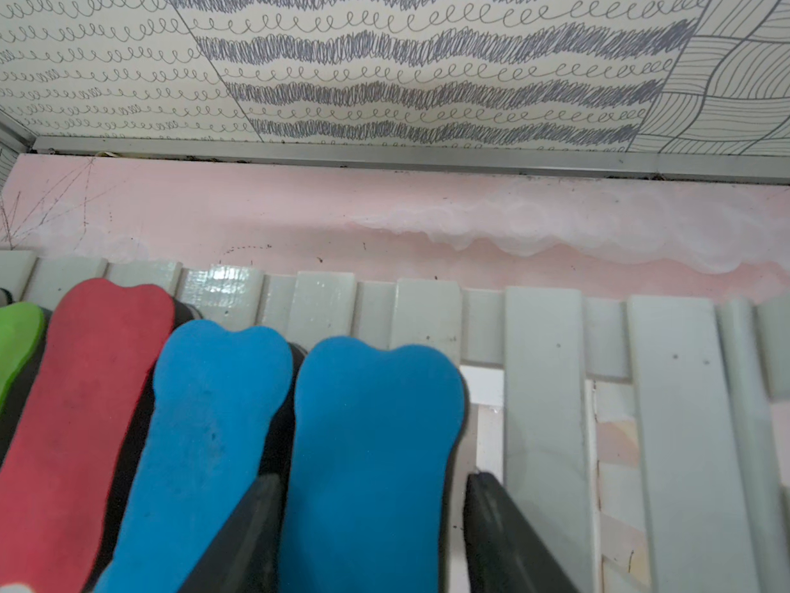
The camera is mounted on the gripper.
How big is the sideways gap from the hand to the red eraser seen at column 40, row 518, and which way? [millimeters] 79 to the left
